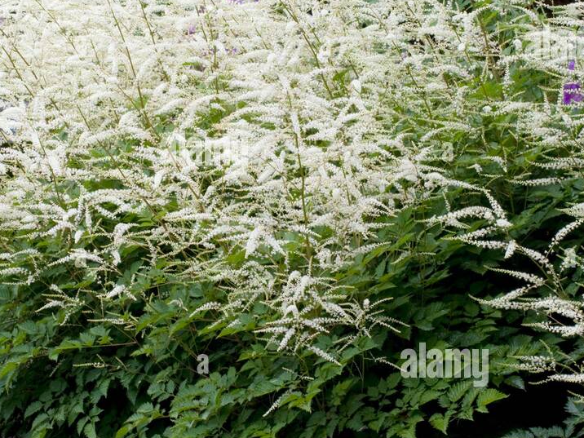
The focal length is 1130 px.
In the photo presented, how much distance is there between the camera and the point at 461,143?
4.21 meters

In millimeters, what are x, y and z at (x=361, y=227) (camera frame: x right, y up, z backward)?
(222, -26, -3645)

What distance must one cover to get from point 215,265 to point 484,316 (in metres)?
0.97

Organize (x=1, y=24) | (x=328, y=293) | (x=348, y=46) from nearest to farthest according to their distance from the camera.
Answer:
(x=328, y=293) → (x=348, y=46) → (x=1, y=24)

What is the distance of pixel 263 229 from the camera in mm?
3527

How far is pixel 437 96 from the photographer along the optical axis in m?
4.32

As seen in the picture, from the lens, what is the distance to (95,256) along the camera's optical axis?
3.94 meters

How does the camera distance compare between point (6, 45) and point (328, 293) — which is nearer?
point (328, 293)

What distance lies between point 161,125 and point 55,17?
2.67 ft

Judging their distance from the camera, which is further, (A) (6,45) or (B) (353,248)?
(A) (6,45)

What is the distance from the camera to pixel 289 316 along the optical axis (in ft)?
12.2

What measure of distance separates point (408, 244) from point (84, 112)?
150cm

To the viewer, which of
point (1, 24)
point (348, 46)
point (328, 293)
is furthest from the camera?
point (1, 24)

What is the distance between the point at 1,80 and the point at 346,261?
1.80 m

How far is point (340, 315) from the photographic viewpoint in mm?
3663

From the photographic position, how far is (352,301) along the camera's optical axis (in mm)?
3793

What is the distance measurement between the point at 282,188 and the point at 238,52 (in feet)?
4.37

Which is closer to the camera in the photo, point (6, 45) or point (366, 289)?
point (366, 289)

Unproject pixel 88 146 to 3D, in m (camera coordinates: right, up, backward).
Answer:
(-0.81, 0.29, -4.46)

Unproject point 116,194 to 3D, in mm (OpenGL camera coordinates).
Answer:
(-614, 85, -3920)

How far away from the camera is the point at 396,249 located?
383 centimetres

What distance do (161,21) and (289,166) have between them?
4.12 feet

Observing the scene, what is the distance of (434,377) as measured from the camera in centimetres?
371
